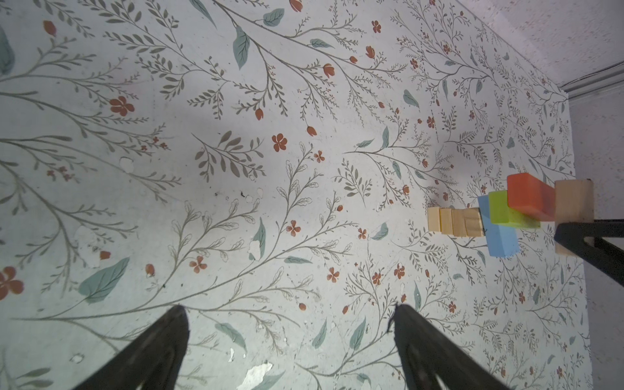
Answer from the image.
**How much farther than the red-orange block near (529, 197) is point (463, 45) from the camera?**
~17.8 cm

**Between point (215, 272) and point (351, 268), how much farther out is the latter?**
~5.3 cm

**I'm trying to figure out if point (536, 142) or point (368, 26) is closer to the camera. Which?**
Point (368, 26)

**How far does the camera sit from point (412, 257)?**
~27.1 cm

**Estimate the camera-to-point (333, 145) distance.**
~24.2 cm

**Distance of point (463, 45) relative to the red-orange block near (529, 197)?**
~30.6 cm

